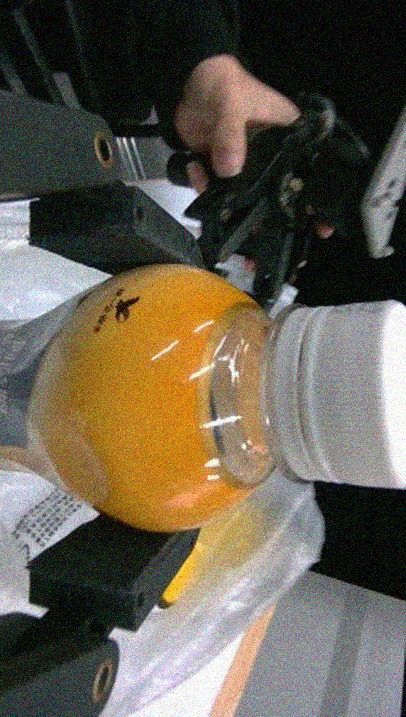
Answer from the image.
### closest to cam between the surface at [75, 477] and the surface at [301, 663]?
the surface at [75, 477]

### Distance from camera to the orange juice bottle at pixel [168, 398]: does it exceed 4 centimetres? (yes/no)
yes

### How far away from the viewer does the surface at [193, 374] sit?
roughly 6.5 centimetres

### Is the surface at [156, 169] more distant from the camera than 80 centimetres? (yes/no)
yes

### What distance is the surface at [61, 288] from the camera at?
roughly 25.3 centimetres

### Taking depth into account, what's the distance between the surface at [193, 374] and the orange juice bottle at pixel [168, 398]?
roughly 0.6 centimetres

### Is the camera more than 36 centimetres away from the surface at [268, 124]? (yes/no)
no

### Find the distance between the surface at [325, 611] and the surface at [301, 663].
roughly 20.2 centimetres

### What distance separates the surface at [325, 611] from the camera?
roughly 137.0 centimetres

